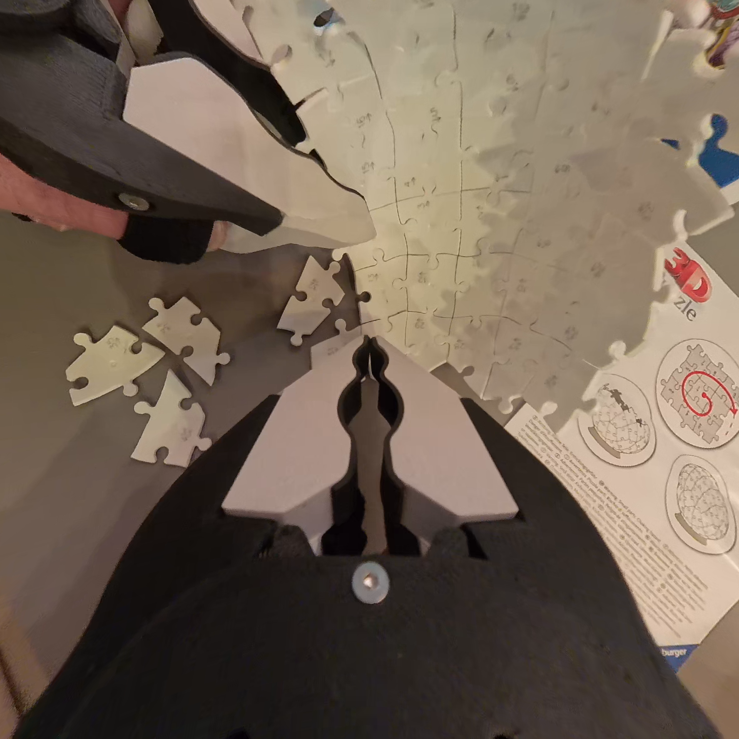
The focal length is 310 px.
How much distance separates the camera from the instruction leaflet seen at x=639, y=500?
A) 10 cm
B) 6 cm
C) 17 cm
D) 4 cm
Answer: C) 17 cm
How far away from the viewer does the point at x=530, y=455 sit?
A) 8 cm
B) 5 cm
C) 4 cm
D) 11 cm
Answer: A) 8 cm
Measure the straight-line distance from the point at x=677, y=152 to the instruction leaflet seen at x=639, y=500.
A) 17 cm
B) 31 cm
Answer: A) 17 cm
